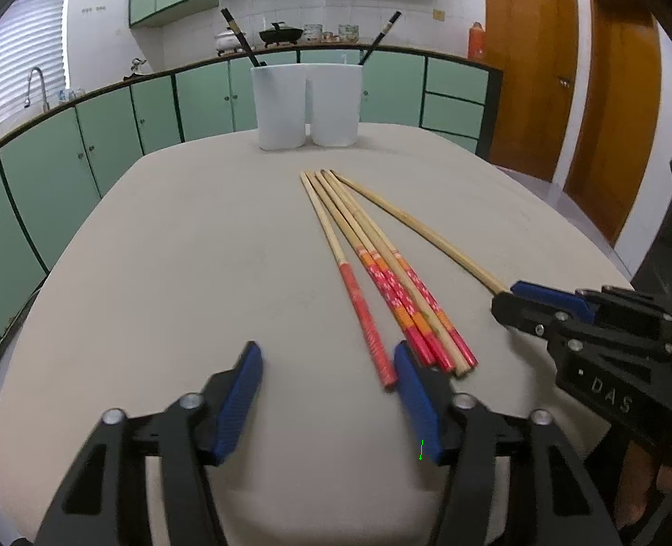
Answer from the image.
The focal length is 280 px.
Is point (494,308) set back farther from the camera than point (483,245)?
No.
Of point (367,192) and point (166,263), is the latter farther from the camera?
No.
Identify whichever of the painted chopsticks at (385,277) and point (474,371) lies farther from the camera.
That would be the painted chopsticks at (385,277).
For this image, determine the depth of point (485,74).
It's 113.9 cm away.
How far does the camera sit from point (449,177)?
30.1 cm, roughly.
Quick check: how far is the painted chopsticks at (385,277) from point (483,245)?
Approximately 9.7 cm.
